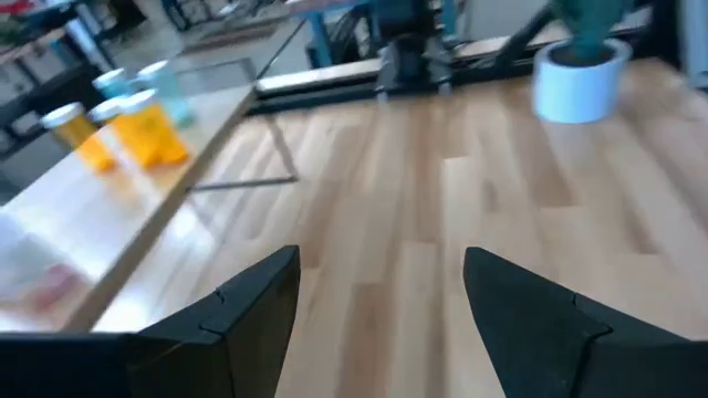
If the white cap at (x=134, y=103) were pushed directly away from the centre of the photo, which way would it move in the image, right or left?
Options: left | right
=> left
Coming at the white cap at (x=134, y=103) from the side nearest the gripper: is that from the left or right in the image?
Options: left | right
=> right
